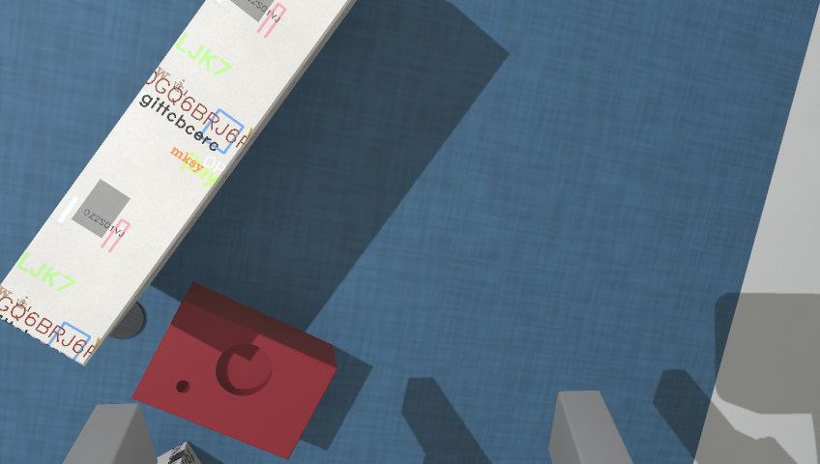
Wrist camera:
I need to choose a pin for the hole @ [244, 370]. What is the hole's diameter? 23 mm
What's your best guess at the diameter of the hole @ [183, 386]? 6 mm
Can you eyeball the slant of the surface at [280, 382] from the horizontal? 0°
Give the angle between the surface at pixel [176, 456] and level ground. 90°
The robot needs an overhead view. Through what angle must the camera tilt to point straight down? 15°
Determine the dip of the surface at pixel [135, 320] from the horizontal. 0°
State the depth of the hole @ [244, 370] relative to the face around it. 7 mm
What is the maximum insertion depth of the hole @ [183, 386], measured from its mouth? 6 mm
